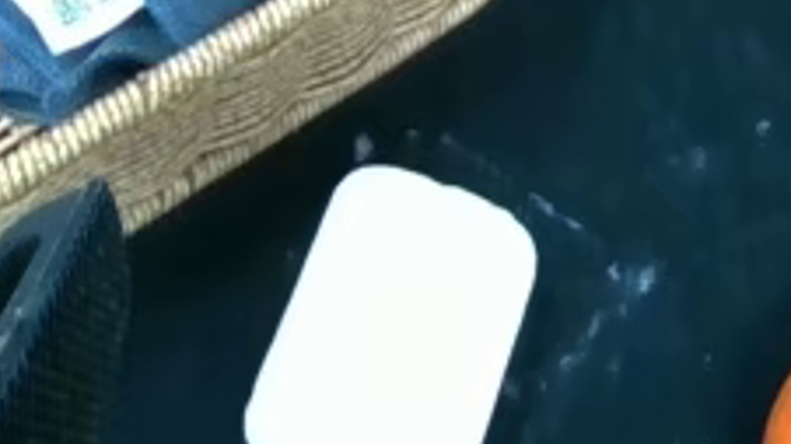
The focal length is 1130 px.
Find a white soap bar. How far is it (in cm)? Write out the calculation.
Location: (407, 309)
Opposite edges: (290, 300), (501, 376)
Size in pixels = sqrt((501 - 290)^2 + (376 - 300)^2) = 224 px
Real size ≈ 5.8 cm
Distance = focal length * real size / size in pixels = 1130 * 5.8 / 224 = 29.3 cm
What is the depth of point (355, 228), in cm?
30.2
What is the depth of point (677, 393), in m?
0.321
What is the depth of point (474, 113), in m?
0.344
